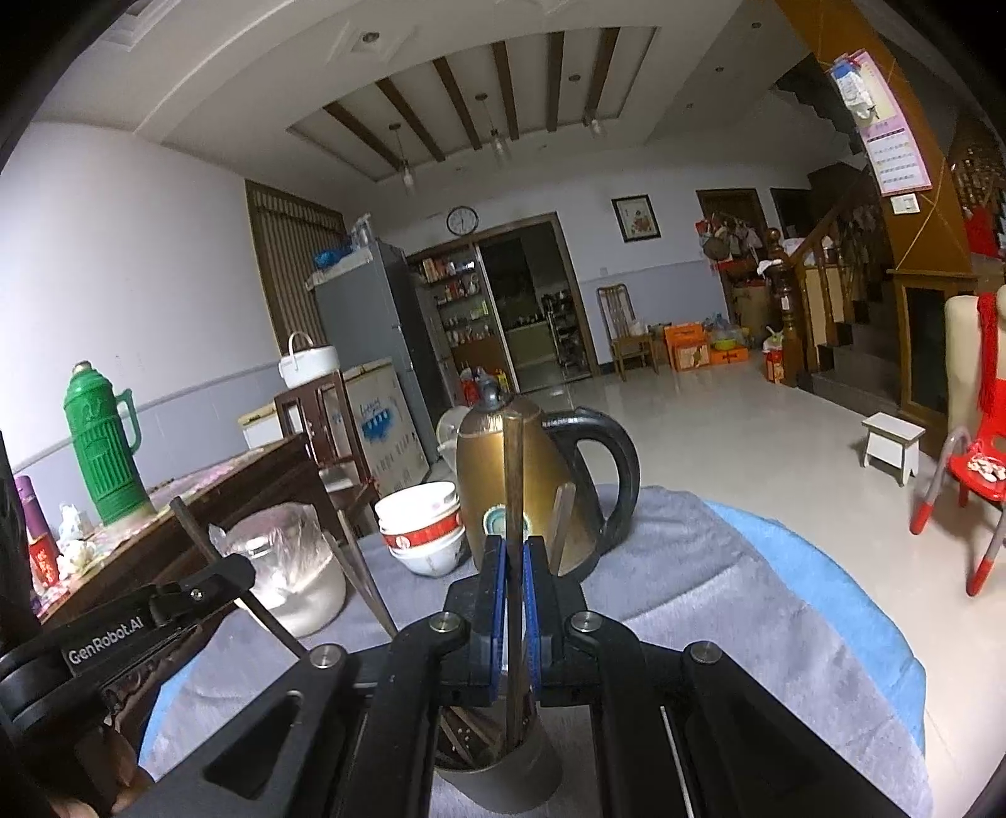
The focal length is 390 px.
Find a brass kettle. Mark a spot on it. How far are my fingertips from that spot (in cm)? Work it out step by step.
Where the fingertips would meet: pixel (512, 550), depth ≈ 12.9 cm
Brass kettle: pixel (553, 461), depth ≈ 39.4 cm
Forward = object depth - fingertip depth = 39.4 - 12.9 = 26.5 cm
Right of the fingertips ≈ 4.5 cm
Down from the fingertips ≈ -1.8 cm
Straight-line distance = √(forward² + right² + down²) = √(26.5² + 4.5² + (-1.8)²) = 26.9 cm
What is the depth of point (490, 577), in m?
0.10
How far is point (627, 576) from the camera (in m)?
0.40
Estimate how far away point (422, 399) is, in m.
2.80
